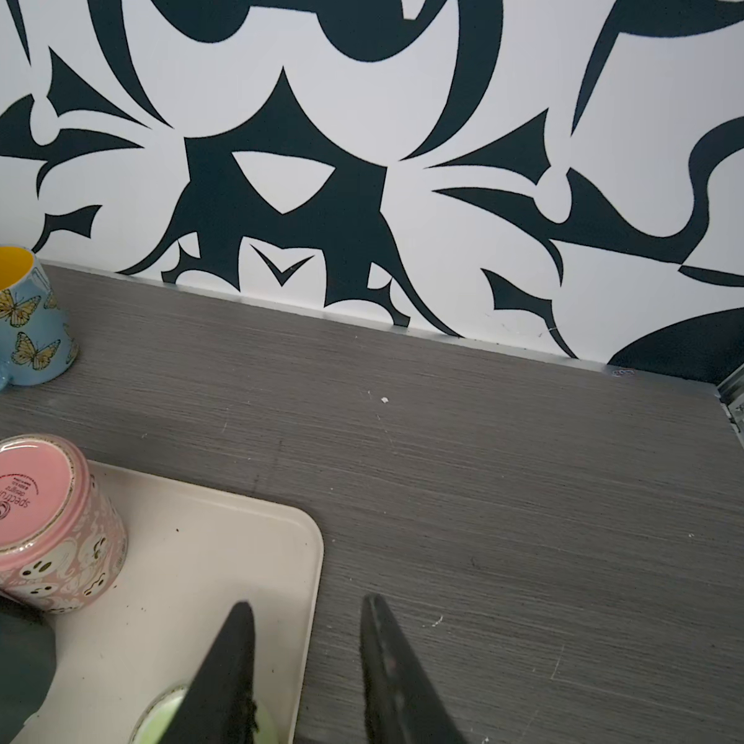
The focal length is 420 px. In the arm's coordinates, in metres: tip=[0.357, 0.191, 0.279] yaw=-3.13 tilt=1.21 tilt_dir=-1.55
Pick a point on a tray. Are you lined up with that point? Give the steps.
Tray: at (219, 549)
Where the gripper would land if lowered straight down: (307, 728)
Gap right in the picture ≈ -0.077 m
Gap up in the picture ≈ 0.115 m
Picture right, in the arm's axes = (cos(yaw), sin(yaw)) = (cos(-3.13), sin(-3.13)) = (-1.000, -0.012)
Picture up, in the arm's axes = (-sin(yaw), cos(yaw)) = (0.012, -1.000)
Move = gap right × picture right + gap up × picture up = -0.077 × (-1.000, -0.012) + 0.115 × (0.012, -1.000) = (0.078, -0.114) m
Goal = tip + move = (0.357, 0.191) + (0.078, -0.114) = (0.435, 0.077) m
Length of the move = √(0.078² + (-0.114)²) = 0.138 m
Lined up (within 0.02 m)? 0.138 ≥ 0.02, so no
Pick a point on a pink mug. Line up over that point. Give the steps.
Pink mug: at (25, 525)
Where the gripper would land if lowered straight down: (307, 728)
Gap right in the picture ≈ -0.173 m
Gap up in the picture ≈ 0.084 m
Picture right, in the arm's axes = (cos(yaw), sin(yaw)) = (cos(-3.13), sin(-3.13)) = (-1.000, -0.012)
Picture up, in the arm's axes = (-sin(yaw), cos(yaw)) = (0.012, -1.000)
Move = gap right × picture right + gap up × picture up = -0.173 × (-1.000, -0.012) + 0.084 × (0.012, -1.000) = (0.174, -0.082) m
Goal = tip + move = (0.357, 0.191) + (0.174, -0.082) = (0.531, 0.109) m
Length of the move = √(0.174² + (-0.082)²) = 0.192 m
Lined up before moving (within 0.02 m)? 0.192 ≥ 0.02, so no
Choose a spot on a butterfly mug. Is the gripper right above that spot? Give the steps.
Butterfly mug: at (17, 339)
Where the gripper would land if lowered straight down: (307, 728)
Gap right in the picture ≈ -0.289 m
Gap up in the picture ≈ 0.281 m
Picture right, in the arm's axes = (cos(yaw), sin(yaw)) = (cos(-3.13), sin(-3.13)) = (-1.000, -0.012)
Picture up, in the arm's axes = (-sin(yaw), cos(yaw)) = (0.012, -1.000)
Move = gap right × picture right + gap up × picture up = -0.289 × (-1.000, -0.012) + 0.281 × (0.012, -1.000) = (0.292, -0.278) m
Goal = tip + move = (0.357, 0.191) + (0.292, -0.278) = (0.649, -0.087) m
Length of the move = √(0.292² + (-0.278)²) = 0.403 m
Lined up (within 0.02 m)? 0.403 ≥ 0.02, so no
